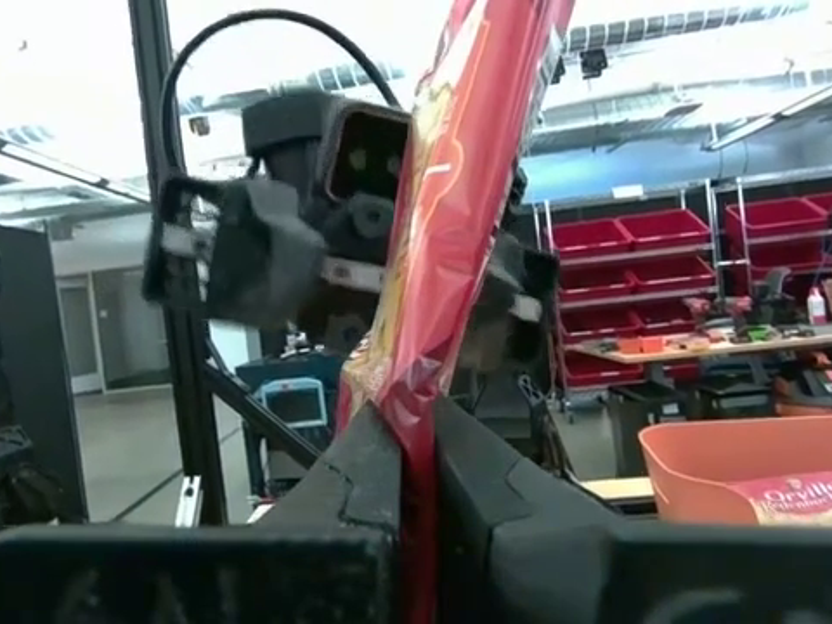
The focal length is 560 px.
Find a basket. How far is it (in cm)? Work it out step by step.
Pixel: (671, 227)
Edge pixels: (630, 234), (704, 225)
Apparent span = sqrt((704 - 630)^2 + (234 - 225)^2) = 75 px
Physical span: about 50.6 cm
Distance from the camera = focal length * physical span / apparent span = 560 * 50.6 / 75 = 377.8 cm
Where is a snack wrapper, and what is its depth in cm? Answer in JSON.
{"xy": [482, 85], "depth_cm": 8.6}
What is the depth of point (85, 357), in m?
4.428
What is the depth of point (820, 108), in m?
4.058
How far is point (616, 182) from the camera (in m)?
4.163
